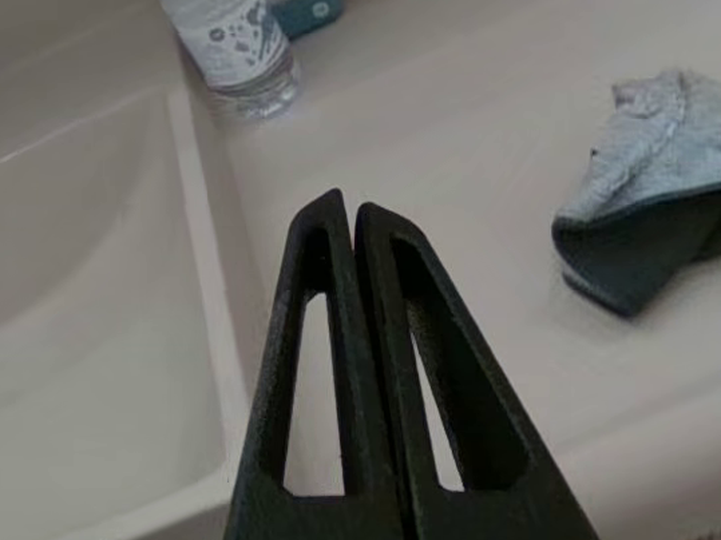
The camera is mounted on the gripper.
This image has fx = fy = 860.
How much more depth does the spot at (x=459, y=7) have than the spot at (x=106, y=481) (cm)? 10.7
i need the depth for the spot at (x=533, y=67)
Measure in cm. 55.6
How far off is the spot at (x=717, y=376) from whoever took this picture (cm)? 39.7
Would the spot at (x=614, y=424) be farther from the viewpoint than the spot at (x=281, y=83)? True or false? false
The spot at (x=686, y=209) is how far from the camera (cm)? 41.0
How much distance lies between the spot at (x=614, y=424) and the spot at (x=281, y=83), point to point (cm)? 32.6
